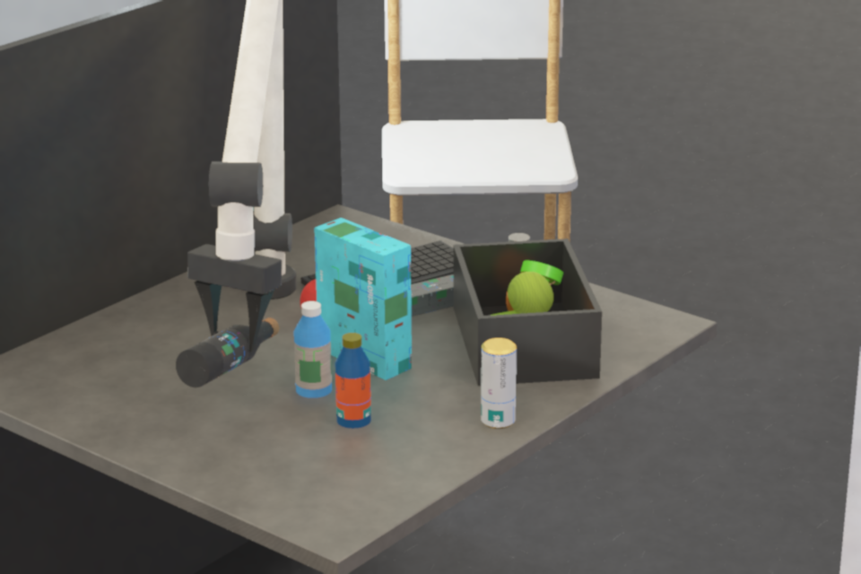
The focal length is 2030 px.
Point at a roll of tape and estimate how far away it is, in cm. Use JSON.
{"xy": [543, 271], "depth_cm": 339.1}
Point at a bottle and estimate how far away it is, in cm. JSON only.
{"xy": [312, 353], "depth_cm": 319.8}
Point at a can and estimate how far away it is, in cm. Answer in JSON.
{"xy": [498, 383], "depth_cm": 309.6}
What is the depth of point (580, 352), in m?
3.262
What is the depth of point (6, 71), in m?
3.229
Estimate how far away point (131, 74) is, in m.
3.446
